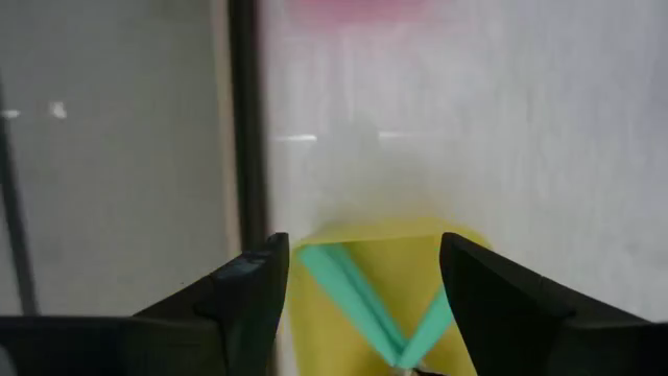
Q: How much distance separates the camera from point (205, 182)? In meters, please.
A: 0.507 m
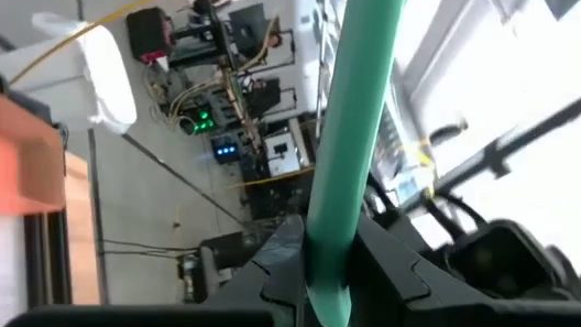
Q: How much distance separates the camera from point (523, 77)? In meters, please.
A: 2.891 m
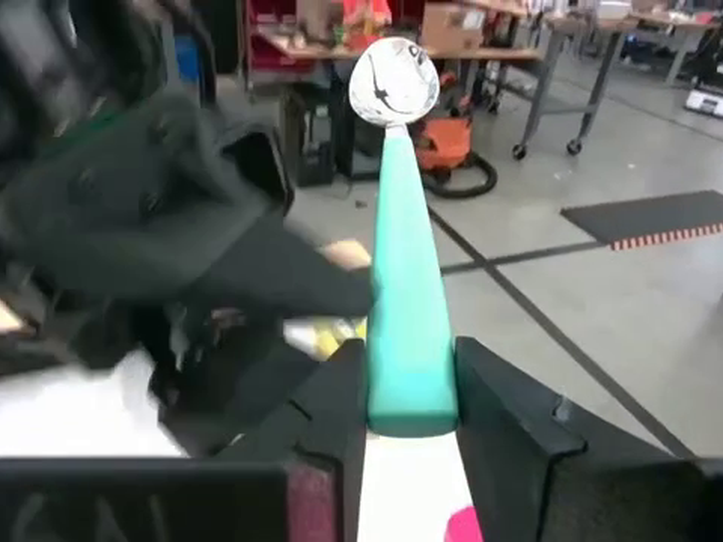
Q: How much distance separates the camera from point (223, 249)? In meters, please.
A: 0.117 m
